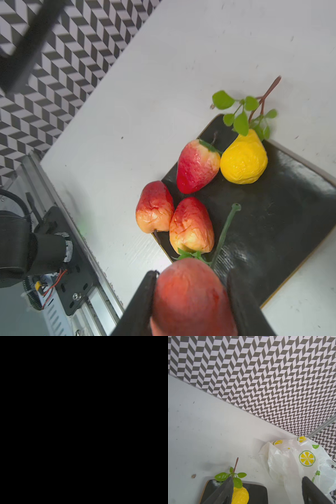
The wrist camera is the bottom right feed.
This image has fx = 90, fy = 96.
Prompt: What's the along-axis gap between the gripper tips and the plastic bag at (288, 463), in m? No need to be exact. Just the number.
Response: 0.19

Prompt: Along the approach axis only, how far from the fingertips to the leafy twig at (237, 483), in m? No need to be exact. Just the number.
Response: 0.11

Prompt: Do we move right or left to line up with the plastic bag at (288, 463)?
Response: right

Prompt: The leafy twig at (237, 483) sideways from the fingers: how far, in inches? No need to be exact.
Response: left 3

